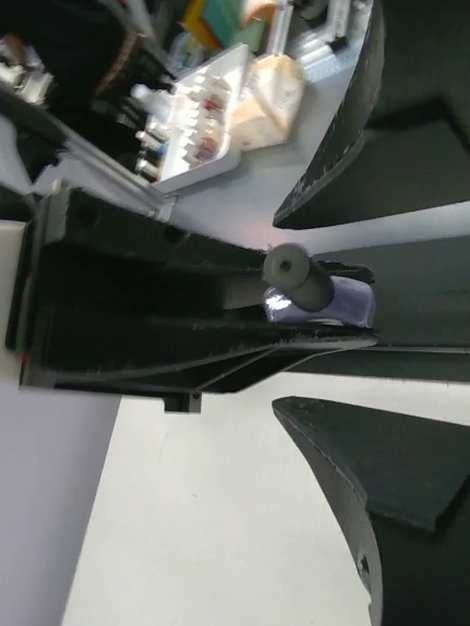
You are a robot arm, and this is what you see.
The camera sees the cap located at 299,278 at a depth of 13 cm.
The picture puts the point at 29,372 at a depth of 14 cm.
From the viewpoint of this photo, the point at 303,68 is 75 cm away.
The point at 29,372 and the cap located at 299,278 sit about 9 cm from each other.
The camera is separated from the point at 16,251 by 16 cm.
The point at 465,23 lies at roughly 5 cm from the camera.
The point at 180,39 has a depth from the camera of 249 cm.
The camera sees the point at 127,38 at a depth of 175 cm.
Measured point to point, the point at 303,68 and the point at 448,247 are 46 cm apart.
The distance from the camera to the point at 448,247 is 48 cm.
